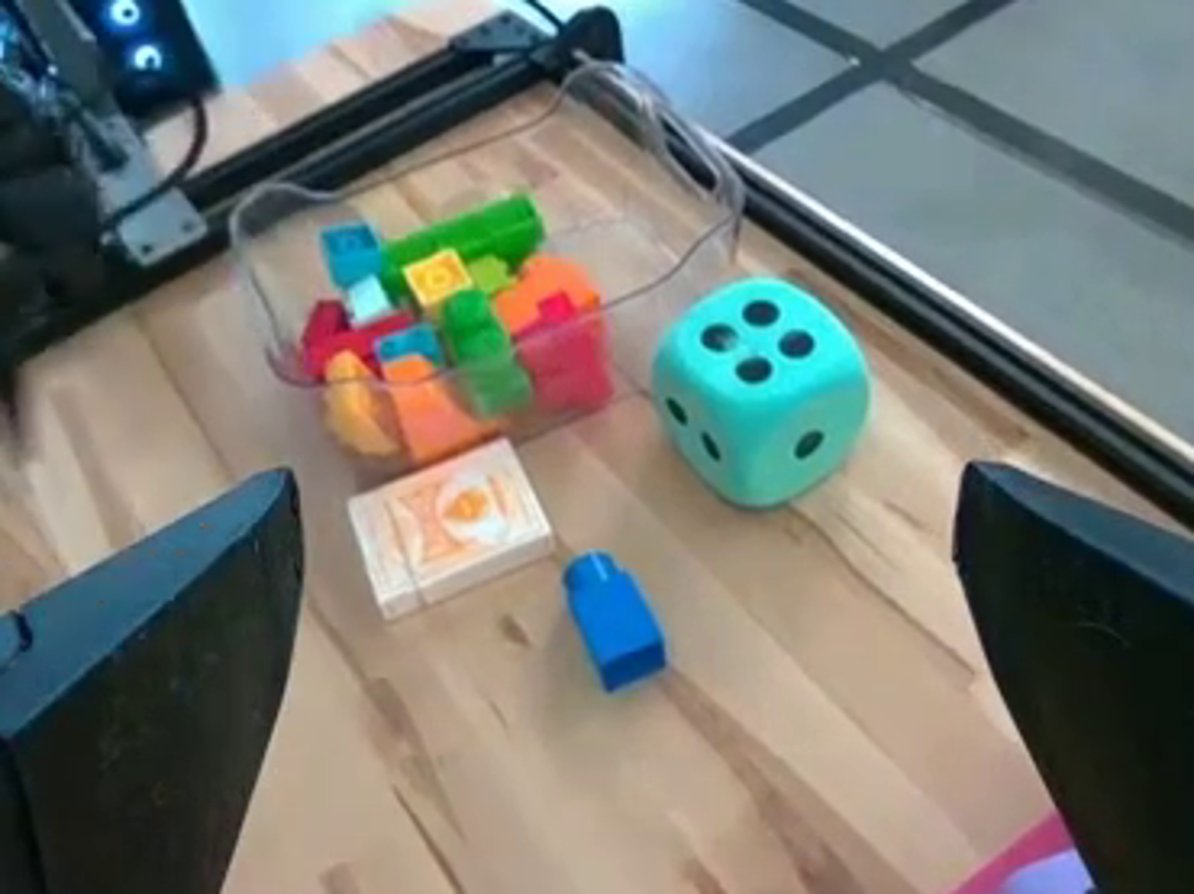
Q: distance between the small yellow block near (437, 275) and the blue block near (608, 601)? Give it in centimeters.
The distance of the small yellow block near (437, 275) from the blue block near (608, 601) is about 22 centimetres.
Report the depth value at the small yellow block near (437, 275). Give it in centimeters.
Along the camera's viewing axis, the small yellow block near (437, 275) is 60 centimetres out.
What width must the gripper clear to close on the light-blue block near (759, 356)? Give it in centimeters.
Side to side, the width of the light-blue block near (759, 356) is about 11 centimetres.
